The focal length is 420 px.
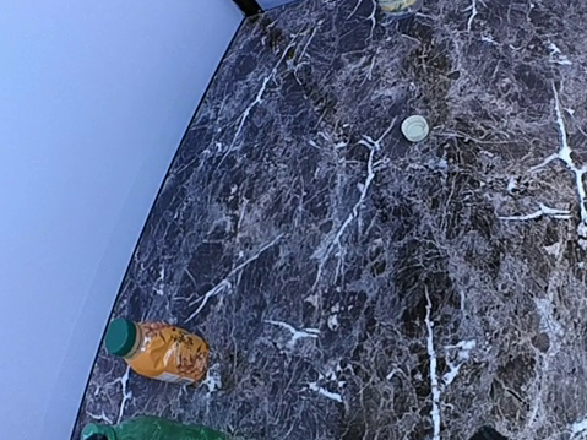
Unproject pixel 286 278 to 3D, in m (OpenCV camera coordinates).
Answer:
(-0.008, 0.065, 0.466)

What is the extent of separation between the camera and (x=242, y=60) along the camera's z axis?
0.756 metres

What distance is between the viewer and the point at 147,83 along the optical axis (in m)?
0.692

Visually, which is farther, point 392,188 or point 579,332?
point 392,188

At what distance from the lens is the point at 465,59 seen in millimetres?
481

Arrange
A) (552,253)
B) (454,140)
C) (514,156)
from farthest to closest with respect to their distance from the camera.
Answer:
(454,140) > (514,156) > (552,253)

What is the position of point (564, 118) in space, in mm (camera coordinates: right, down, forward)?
(286, -109, 373)

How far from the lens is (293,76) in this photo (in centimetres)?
64.2

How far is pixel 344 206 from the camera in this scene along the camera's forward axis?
0.471 m

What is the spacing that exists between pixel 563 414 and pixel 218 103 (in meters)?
0.679

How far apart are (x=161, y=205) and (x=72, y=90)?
238 millimetres

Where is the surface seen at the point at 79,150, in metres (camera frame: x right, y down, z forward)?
(-0.331, -0.111, 0.588)

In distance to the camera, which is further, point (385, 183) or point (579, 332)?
point (385, 183)

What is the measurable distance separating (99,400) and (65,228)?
261mm

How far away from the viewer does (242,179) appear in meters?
0.585

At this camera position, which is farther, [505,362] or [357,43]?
[357,43]

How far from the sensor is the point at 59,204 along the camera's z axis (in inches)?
22.11

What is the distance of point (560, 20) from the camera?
16.82 inches

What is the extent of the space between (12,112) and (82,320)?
1.099 ft

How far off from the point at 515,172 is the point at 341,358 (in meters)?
0.252

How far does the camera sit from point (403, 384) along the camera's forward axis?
0.343 m

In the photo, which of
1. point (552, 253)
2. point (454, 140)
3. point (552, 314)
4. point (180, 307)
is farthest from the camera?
point (180, 307)

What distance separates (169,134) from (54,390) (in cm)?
48.4
